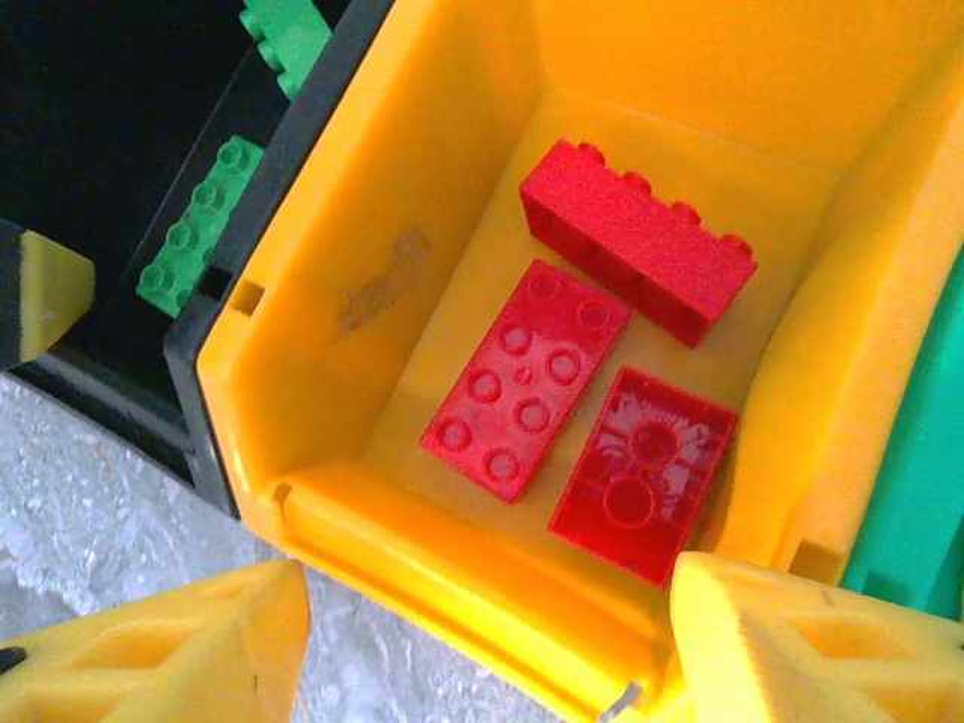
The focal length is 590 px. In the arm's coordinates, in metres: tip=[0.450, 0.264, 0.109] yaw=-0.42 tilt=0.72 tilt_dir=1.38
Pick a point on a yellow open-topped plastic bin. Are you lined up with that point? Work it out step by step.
Yellow open-topped plastic bin: at (805, 121)
Where the gripper would land if it went straight down: (539, 556)
Offset right in the image ≈ 0.079 m
Offset up in the image ≈ 0.112 m
Image right, in the arm's axes = (cos(yaw), sin(yaw)) = (cos(-0.42), sin(-0.42)) = (0.913, -0.408)
Image up, in the arm's axes = (-sin(yaw), cos(yaw)) = (0.408, 0.913)
Move = offset right · image right + offset up · image up = 0.079 · (0.913, -0.408) + 0.112 · (0.408, 0.913) = (0.118, 0.070) m
Goal = tip + move = (0.450, 0.264) + (0.118, 0.070) = (0.568, 0.334) m
Length of the move = √(0.118² + 0.070²) = 0.137 m
Lined up (within 0.02 m)? 0.137 ≥ 0.02, so no
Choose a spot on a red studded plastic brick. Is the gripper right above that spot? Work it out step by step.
Red studded plastic brick: at (506, 407)
Where the gripper would land if it went straight down: (539, 556)
Offset right in the image ≈ -0.007 m
Offset up in the image ≈ 0.040 m
Image right, in the arm's axes = (cos(yaw), sin(yaw)) = (cos(-0.42), sin(-0.42)) = (0.913, -0.408)
Image up, in the arm's axes = (-sin(yaw), cos(yaw)) = (0.408, 0.913)
Move = offset right · image right + offset up · image up = -0.007 · (0.913, -0.408) + 0.040 · (0.408, 0.913) = (0.010, 0.039) m
Goal = tip + move = (0.450, 0.264) + (0.010, 0.039) = (0.460, 0.303) m
Length of the move = √(0.010² + 0.039²) = 0.040 m
Lined up (within 0.02 m)? 0.040 ≥ 0.02, so no
